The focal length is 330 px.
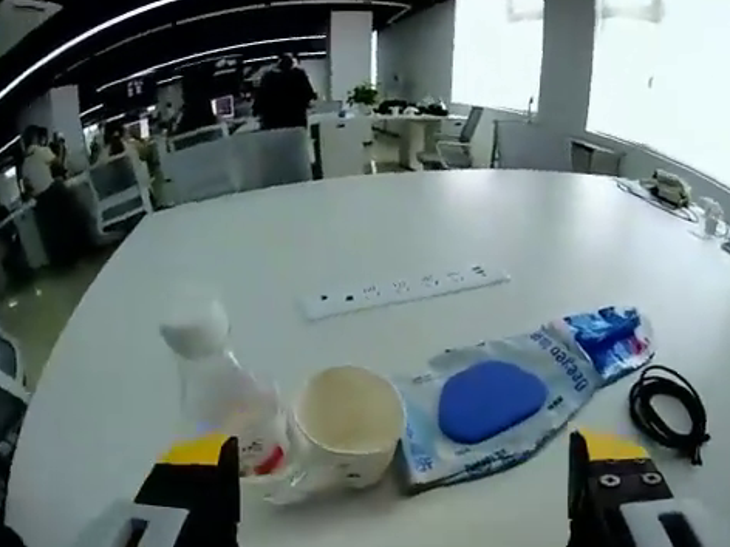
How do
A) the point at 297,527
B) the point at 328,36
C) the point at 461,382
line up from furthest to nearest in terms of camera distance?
the point at 328,36
the point at 461,382
the point at 297,527

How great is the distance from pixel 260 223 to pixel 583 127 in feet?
8.775

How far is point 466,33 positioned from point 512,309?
4.409 metres

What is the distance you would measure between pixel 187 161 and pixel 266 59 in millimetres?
5217

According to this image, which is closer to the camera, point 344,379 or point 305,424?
point 305,424

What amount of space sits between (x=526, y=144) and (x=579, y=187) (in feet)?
1.459

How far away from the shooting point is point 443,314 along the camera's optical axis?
1.266ft

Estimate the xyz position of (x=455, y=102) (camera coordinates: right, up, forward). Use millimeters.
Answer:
(1147, 2329, 3863)

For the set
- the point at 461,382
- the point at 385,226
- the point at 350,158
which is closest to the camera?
the point at 461,382

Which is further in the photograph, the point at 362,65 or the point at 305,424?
the point at 362,65

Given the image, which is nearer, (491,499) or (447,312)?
(491,499)

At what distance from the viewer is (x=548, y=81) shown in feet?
7.448

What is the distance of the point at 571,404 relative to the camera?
0.242m

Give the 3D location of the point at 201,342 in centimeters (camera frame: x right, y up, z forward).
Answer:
(-6.8, -2.7, 12.0)

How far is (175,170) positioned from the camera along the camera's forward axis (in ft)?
2.805

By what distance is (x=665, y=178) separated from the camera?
0.941m

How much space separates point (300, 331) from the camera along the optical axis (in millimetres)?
371

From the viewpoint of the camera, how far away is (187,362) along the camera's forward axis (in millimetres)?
127

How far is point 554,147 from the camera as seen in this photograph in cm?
127.7

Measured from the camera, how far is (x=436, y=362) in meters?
0.304

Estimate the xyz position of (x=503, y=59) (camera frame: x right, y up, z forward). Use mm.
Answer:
(1428, 2411, 2807)

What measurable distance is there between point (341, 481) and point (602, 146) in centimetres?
277.9

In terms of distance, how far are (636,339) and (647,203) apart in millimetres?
956
